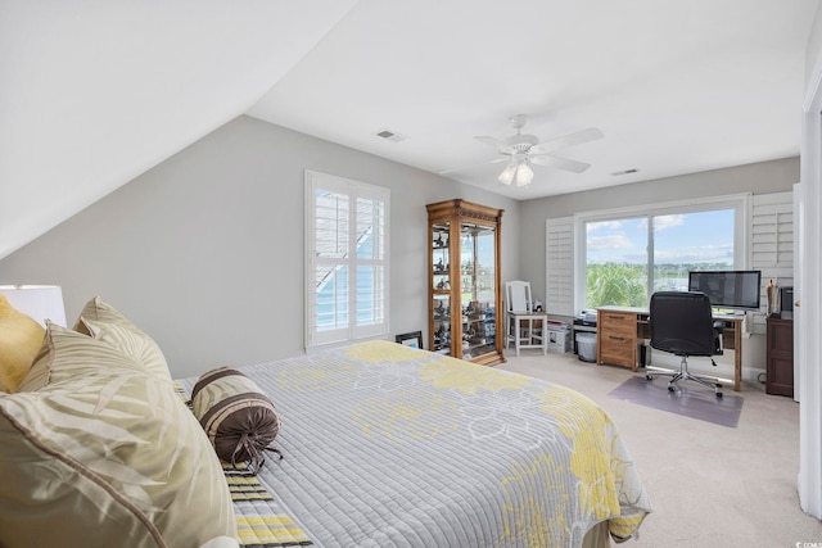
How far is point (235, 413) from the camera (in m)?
1.065
